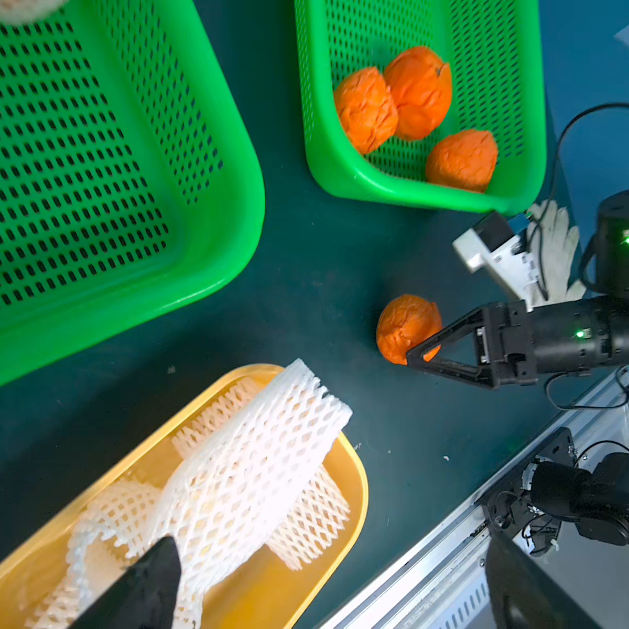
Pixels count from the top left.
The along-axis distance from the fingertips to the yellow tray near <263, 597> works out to 10 centimeters.
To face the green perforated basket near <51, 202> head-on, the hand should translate 19 centimeters to the left and 6 centimeters up.
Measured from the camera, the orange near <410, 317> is 34 centimeters away.
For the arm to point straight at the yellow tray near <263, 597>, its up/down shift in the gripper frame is 22 centimeters down.
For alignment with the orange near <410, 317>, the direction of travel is right.
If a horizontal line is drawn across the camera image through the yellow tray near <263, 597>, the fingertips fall above it.
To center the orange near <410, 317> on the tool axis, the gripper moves 7 centimeters to the right and 5 centimeters down.
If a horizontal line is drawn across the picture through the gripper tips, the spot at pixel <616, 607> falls below it.
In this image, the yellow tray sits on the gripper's left.
